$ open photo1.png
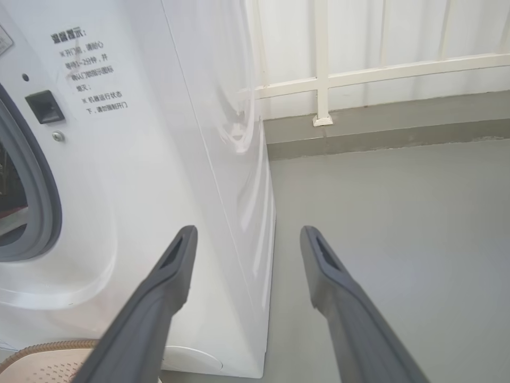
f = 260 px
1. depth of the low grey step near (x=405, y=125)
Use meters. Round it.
about 0.83 metres
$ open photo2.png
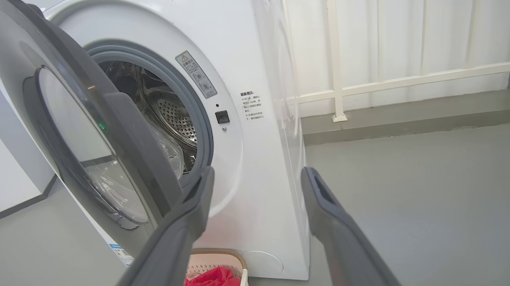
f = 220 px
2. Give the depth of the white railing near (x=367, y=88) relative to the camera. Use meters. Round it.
about 0.99 metres
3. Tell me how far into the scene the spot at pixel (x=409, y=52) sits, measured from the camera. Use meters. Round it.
about 0.91 metres
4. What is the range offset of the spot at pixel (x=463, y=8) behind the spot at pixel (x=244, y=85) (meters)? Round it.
about 0.48 metres
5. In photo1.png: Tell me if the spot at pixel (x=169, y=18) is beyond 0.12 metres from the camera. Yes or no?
yes
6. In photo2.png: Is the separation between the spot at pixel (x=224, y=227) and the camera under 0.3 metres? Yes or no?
no
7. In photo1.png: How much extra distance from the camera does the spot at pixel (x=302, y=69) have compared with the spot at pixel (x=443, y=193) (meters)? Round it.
about 0.13 metres
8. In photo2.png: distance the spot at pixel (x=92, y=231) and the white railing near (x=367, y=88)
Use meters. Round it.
about 1.35 metres
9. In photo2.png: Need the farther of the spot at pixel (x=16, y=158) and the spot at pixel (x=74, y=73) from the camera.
the spot at pixel (x=16, y=158)
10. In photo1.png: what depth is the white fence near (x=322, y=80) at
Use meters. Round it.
about 0.79 metres
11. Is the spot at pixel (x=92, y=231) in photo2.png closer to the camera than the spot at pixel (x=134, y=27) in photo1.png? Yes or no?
no
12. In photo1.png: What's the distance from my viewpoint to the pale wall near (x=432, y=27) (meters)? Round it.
about 0.75 metres
